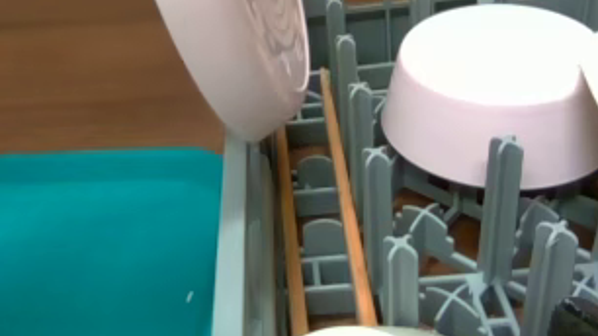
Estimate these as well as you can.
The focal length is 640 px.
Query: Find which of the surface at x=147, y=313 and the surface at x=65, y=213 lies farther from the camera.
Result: the surface at x=65, y=213
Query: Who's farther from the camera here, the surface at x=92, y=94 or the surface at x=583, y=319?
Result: the surface at x=92, y=94
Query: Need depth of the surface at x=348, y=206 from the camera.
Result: ~13.0 inches
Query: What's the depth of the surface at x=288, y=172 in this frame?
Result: ~14.5 inches
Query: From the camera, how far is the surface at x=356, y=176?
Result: ~14.5 inches
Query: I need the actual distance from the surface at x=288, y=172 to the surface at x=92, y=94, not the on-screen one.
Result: ~8.9 inches
